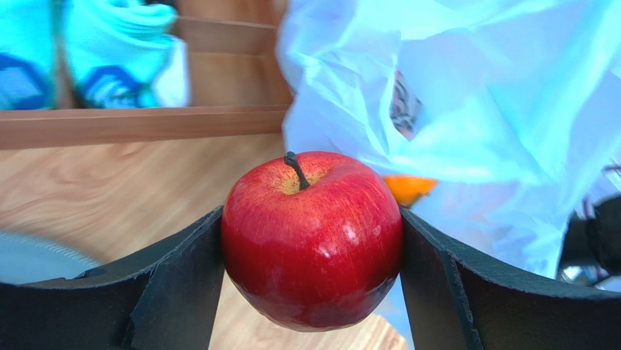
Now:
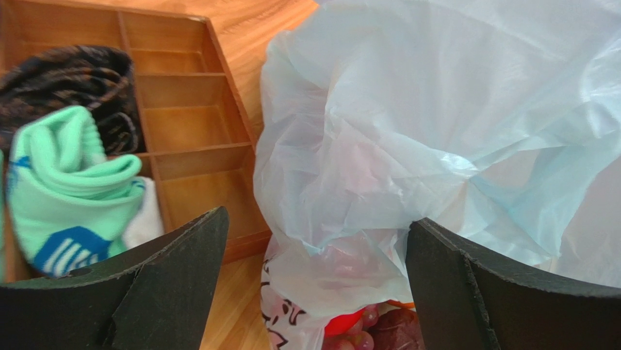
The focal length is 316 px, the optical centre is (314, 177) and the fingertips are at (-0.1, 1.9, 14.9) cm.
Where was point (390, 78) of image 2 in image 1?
out of view
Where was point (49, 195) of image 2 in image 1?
[98, 24]
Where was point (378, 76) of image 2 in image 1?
out of view
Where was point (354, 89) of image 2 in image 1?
out of view
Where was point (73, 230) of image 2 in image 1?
[113, 67]
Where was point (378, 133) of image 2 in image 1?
out of view
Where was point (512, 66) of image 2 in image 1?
out of view
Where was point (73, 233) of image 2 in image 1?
[113, 71]
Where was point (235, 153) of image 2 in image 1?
[259, 36]
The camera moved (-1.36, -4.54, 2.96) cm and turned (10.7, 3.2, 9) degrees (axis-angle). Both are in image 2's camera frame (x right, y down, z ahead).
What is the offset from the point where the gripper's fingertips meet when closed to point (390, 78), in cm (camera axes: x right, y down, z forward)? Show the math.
In image 1: out of view, so can't triangulate
Depth by eye ≈ 15.7 cm
Right of the camera = (x - centre x) · depth / focal length = (390 - 314) · 15.7 / 316 = 3.8 cm
Down from the camera = (y - centre y) · depth / focal length = (78 - 177) · 15.7 / 316 = -4.9 cm
From the fingertips = (right, down, depth) - fingertips = (3.8, -4.9, 15.7) - (-0.1, 1.9, 14.9) = (3.9, -6.8, 0.8) cm
Between the fingers? no
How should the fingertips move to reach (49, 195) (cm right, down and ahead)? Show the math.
In image 1: (98, 24)
Lens distortion: small
Corrected for the turn = (98, 24) rotated by (-10.7, -3.2, -9) degrees = (69, 122)
Disparity in y = 122 - 195 = -73 px
Pixels from centre = 122 - 177 = -55 px
Depth = (focal length · move down - pixels from centre · move ahead) / disparity = (316 · (-4.54) - (-55) · 2.96) / (-73) = (-1434.64 - (-162.8)) / (-73) = -1271.84 / (-73) = 17.4 cm
Right of the camera ≈ -14.8 cm
Down from the camera ≈ 1.0 cm
From the fingertips = (right, down, depth) - fingertips = (-14.8, 1.0, 17.4) - (-0.1, 1.9, 14.9) = (-14.7, -0.9, 2.5) cm
Between the fingers? no
